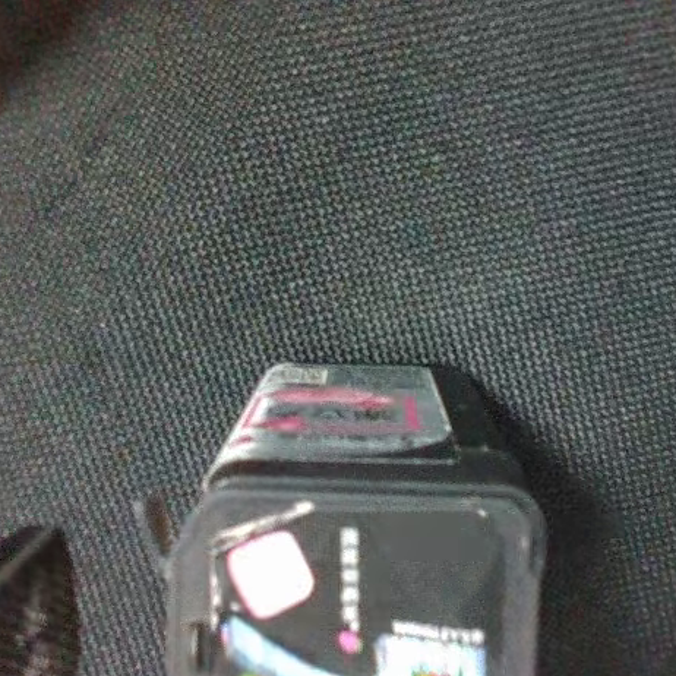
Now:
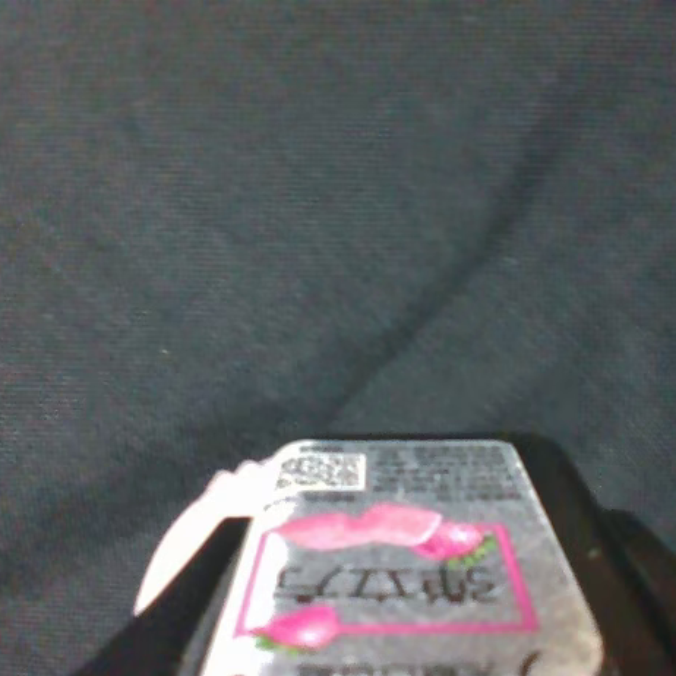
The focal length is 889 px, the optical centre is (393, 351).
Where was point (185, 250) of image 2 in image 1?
out of view
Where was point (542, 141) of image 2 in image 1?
out of view
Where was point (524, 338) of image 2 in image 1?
out of view
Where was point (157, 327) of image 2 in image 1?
out of view
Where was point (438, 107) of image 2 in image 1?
out of view
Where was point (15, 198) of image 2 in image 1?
out of view
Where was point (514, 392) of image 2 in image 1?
out of view
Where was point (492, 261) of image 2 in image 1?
out of view
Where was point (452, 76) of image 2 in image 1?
out of view
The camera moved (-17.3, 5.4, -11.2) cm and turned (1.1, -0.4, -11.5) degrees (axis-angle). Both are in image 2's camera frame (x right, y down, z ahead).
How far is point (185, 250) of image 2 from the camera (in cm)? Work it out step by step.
Same point in image 1: out of view, so can't triangulate
Depth by eye ≈ 29.7 cm
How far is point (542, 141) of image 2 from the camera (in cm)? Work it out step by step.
Same point in image 1: out of view, so can't triangulate
Depth by eye ≈ 29.1 cm
